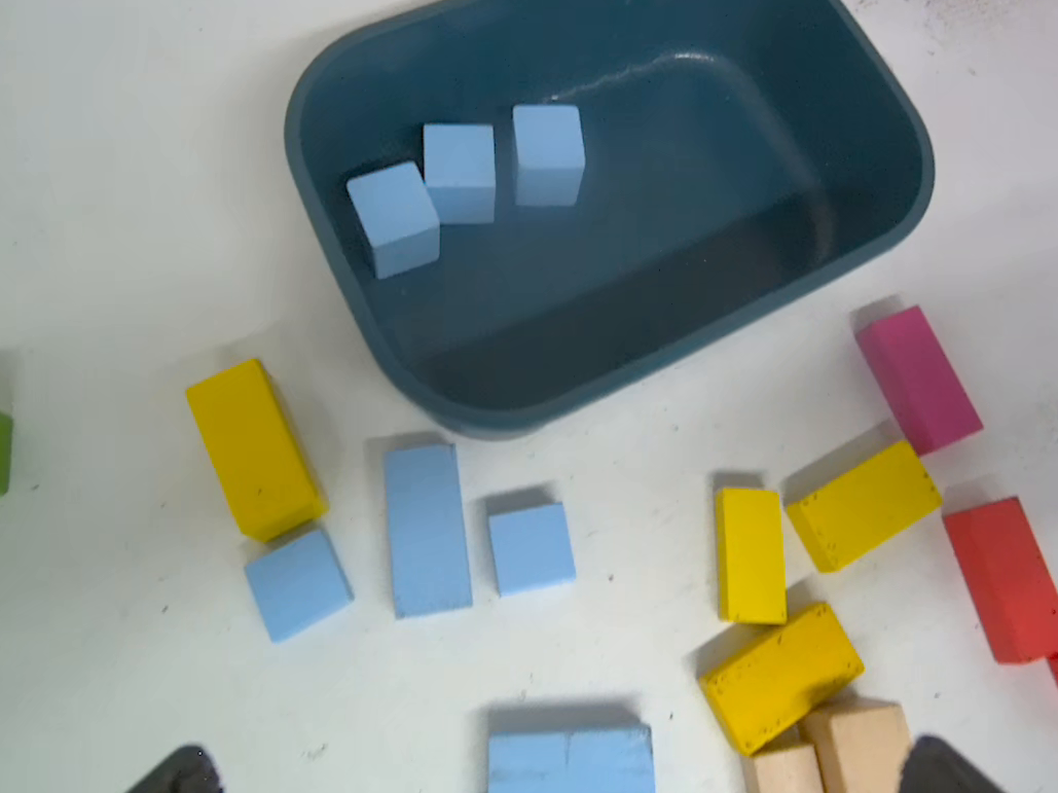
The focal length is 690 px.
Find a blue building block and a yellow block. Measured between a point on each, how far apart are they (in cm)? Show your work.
Blue building block: pixel (387, 194), depth ~ 28.5 cm
Yellow block: pixel (236, 404), depth ~ 25.7 cm
Offset across the image ~ 9.4 cm
Depth offset = 28.5 - 25.7 = 2.8 cm
Total distance = sqrt(offset across the image**2 + depth offset**2) = sqrt(9.4**2 + 2.8**2) = 9.8 cm
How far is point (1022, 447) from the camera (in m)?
0.326
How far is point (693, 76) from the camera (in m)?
0.362
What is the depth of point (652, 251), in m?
0.329
